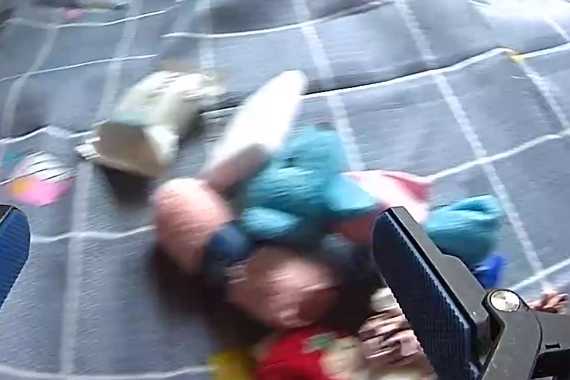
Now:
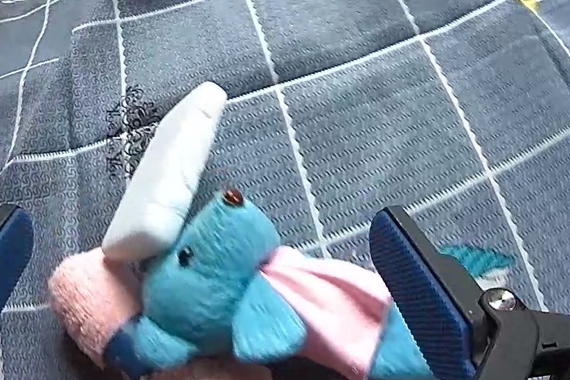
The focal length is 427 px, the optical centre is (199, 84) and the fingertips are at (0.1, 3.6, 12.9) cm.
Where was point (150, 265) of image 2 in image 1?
[244, 183]
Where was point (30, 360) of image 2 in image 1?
[110, 276]
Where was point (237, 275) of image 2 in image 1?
[328, 170]
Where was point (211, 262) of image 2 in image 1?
[314, 159]
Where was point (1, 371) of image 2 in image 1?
[75, 287]
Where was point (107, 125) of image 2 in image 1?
[192, 105]
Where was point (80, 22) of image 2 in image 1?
[169, 31]
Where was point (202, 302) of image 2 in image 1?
[305, 187]
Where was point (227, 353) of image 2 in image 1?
[315, 234]
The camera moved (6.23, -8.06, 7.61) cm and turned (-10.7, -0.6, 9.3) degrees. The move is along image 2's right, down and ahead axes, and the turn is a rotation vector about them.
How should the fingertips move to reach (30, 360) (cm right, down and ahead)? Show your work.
Match in image 1: (110, 276)
Lens distortion: too large to triangulate
Depth ≈ 20.4 cm
Right of the camera ≈ -10.2 cm
Down from the camera ≈ 16.7 cm
From the fingertips = (right, down, depth) − fingertips = (-10.2, 16.7, 20.4) − (0.1, 3.6, 12.9) = (-10.3, 13.1, 7.5) cm
If I closed now, would that point be between the fingertips? no
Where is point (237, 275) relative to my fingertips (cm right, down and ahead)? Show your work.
Match in image 1: (328, 170)
Lens distortion: noticeable, but triangulation still works here
With the camera's turn undone = (328, 170) rotated by (10.7, 0.6, -9.3) degrees = (337, 68)
Parallax in y = 68 − 275 = -207 px
Pixels from centre = 68 − 84 = -16 px
Depth = (focal length × move down − pixels from centre × move ahead) ÷ parallax = (427 × (-8.06) − (-16) × 7.61) ÷ (-207) = (-3441.62 − (-121.76)) ÷ (-207) = -3319.86 ÷ (-207) = 16.0 cm
Right of the camera ≈ 1.5 cm
Down from the camera ≈ 7.7 cm
From the fingertips = (right, down, depth) − fingertips = (1.5, 7.7, 16.0) − (0.1, 3.6, 12.9) = (1.4, 4.1, 3.1) cm
If I closed now, would that point be between the fingertips? no
